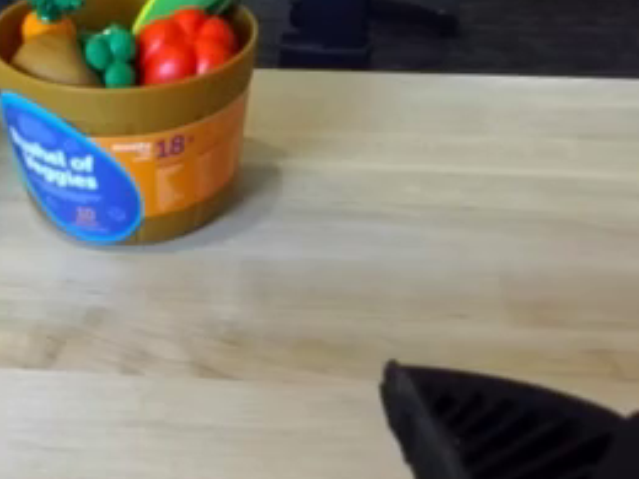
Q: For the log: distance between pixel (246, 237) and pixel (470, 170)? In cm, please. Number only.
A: 15.4
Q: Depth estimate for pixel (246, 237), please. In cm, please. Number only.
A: 49.0
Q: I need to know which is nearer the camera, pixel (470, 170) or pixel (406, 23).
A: pixel (470, 170)
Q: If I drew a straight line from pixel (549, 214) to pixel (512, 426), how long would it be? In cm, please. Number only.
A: 39.4
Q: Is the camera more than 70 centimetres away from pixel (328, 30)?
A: Yes.
